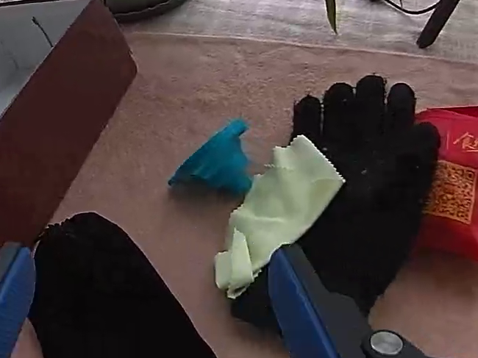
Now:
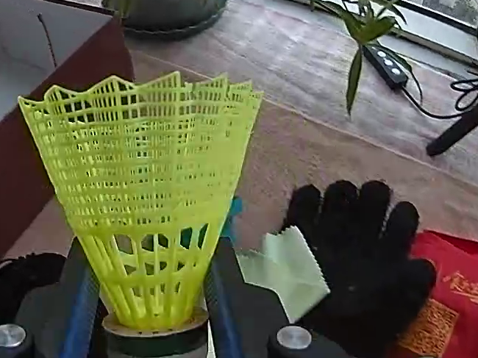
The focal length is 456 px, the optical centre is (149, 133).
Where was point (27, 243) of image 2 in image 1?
[65, 209]
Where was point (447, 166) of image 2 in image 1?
[441, 53]
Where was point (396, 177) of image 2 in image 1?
[393, 73]
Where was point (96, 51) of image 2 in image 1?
[86, 26]
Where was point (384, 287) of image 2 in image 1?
[392, 158]
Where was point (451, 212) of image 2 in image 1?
[456, 92]
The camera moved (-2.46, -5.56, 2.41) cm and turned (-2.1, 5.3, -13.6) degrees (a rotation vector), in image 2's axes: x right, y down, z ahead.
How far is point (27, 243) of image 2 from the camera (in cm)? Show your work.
In image 1: (65, 209)
Lens distortion: too large to triangulate
Depth ~ 35.4 cm
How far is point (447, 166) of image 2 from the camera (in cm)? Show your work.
In image 1: (441, 53)
Lens distortion: too large to triangulate
Depth ~ 35.1 cm
